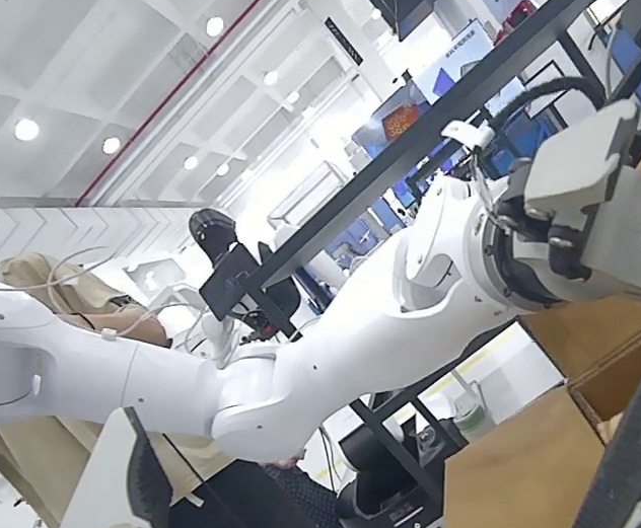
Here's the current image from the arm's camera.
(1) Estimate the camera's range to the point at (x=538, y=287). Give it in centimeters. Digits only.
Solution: 25.0
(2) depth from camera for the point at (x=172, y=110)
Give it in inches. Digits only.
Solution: 222.4
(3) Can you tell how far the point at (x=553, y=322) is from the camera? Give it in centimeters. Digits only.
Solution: 39.9
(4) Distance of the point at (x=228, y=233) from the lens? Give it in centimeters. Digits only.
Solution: 184.9
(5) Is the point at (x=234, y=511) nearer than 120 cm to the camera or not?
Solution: yes
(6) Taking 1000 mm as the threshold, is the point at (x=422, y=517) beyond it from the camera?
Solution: yes
